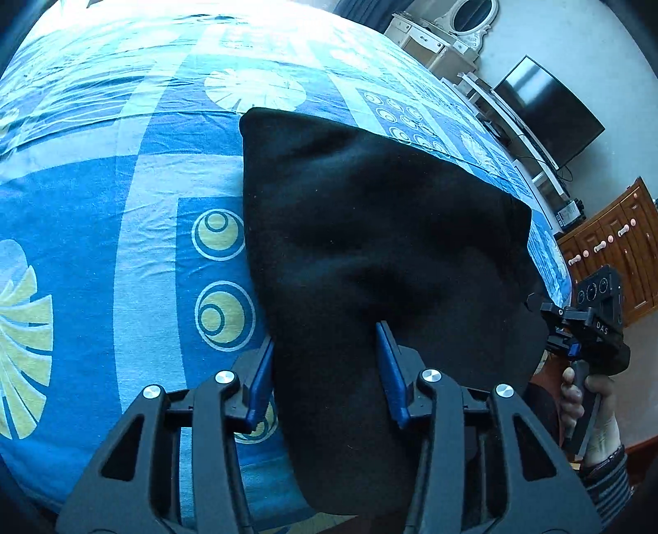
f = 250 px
the depth at the surface at <401, 229>, in millimetres? Use a full sentence. -> The picture puts the surface at <401, 229> at a depth of 162 mm.
depth from camera for the surface at <184, 98>
I need it in millimetres. Use a full sentence. -> The distance between the lens and the surface at <184, 98> is 183 mm.
Quick check: how far is the surface at <269, 222> from the surface at <260, 357>, in millimetres? Use a full sentence. -> Taking depth into account, the surface at <269, 222> and the surface at <260, 357> are 73 mm apart.
what is distance of the surface at <296, 308> to the camera
I need it in millimetres. Use a full sentence. -> The picture puts the surface at <296, 308> at a depth of 118 mm.
What's the distance to the surface at <269, 222> from the camera position, in millimetres? Use a full sentence. -> From the viewpoint of this photo, the surface at <269, 222> is 134 mm away.
In this photo, does the surface at <260, 357> lie less than 50 mm from the point the shot was taken from? -> No
